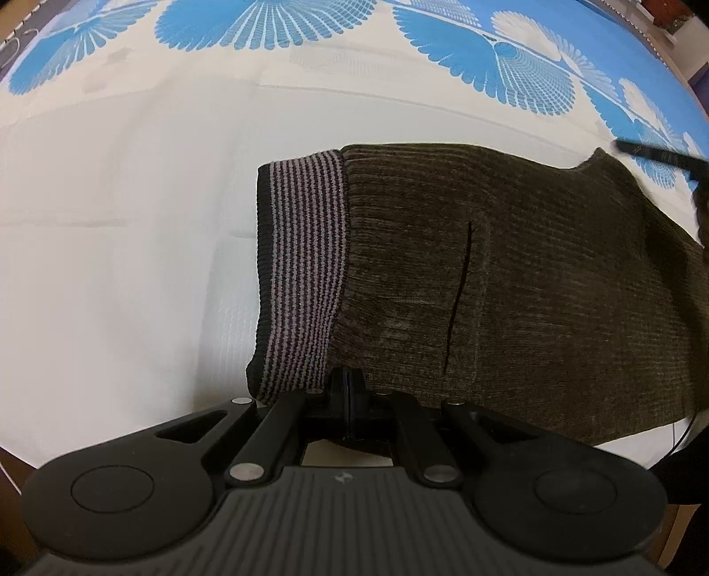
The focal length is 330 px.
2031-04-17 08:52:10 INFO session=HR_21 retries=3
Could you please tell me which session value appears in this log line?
The session value in the log line is HR_21.
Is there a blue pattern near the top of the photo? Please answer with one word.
Yes
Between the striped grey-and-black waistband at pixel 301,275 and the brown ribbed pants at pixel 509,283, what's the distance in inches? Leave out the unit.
5.3
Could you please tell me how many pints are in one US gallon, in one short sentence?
There are eight US pints in one US gallon.
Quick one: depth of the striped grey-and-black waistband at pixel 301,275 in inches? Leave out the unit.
6.3
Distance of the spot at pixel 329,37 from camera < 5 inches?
No.
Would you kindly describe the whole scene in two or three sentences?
A dark brown garment with a striped band at one end lies folded on a white surface. Blue and white fan-like patterns decorate the far side of that surface. A black gripper is visible at the bottom of the view, and part of another dark device appears at the right edge.
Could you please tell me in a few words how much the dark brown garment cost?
Can't tell from the photo.
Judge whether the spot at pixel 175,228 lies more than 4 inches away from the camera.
Yes.
